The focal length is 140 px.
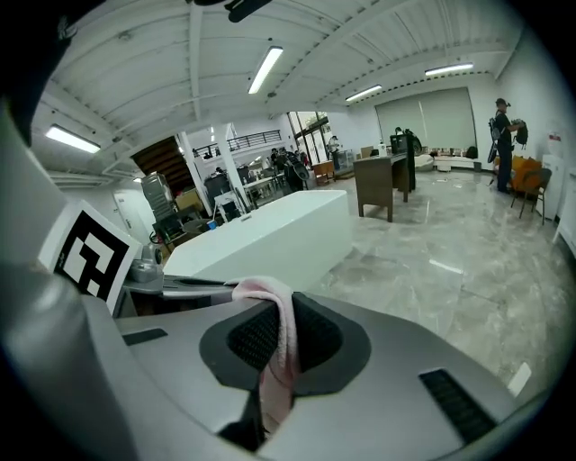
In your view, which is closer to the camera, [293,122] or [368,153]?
[368,153]

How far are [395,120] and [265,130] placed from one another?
5.21m

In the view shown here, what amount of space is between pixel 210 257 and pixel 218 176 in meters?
3.30

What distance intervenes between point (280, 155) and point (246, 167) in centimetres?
107.0

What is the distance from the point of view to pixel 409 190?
2.00 metres

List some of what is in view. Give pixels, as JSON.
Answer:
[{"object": "cloth", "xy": [278, 357]}]

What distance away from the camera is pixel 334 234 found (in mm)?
1046

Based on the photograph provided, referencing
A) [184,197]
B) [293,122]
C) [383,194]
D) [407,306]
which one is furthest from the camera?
[293,122]

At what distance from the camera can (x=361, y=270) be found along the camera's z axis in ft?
3.23

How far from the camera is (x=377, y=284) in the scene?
818 mm

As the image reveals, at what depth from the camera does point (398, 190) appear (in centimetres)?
220.0

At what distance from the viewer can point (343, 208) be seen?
1.05 m

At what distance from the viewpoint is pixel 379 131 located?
3.72 meters

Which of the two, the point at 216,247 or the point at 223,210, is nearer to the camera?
the point at 216,247

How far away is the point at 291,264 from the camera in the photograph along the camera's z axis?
86.4 centimetres

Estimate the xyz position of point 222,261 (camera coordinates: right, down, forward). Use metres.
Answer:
(-0.336, 0.183, 0.634)

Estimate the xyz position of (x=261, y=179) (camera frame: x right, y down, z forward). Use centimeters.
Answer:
(-79.0, -127.6, 367.7)

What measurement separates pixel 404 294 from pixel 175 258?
1.58 m
